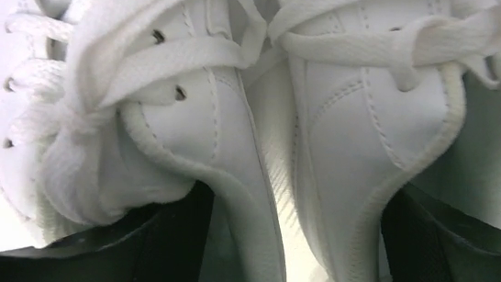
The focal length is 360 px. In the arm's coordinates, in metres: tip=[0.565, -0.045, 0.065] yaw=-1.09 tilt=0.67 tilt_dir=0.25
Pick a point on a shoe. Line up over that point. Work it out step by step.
Shoe: pixel (420, 86)
Spot straight below the gripper: (291, 174)
Gap right in the image ~ 0.021 m
Gap up in the image ~ 0.042 m
Image right, in the arm's axes = (cos(yaw), sin(yaw)) = (cos(-1.09), sin(-1.09)) = (0.462, -0.887)
Image up, in the arm's axes = (-sin(yaw), cos(yaw)) = (0.887, 0.462)
Move = gap right * image right + gap up * image up = 0.021 * (0.462, -0.887) + 0.042 * (0.887, 0.462) = (0.047, 0.001) m
New position = tip + move = (0.565, -0.045) + (0.047, 0.001) = (0.612, -0.044) m
Length of the move = sqrt(0.047**2 + 0.001**2) = 0.047 m
Lined up to begin with (within 0.02 m)? 0.047 >= 0.02, so no
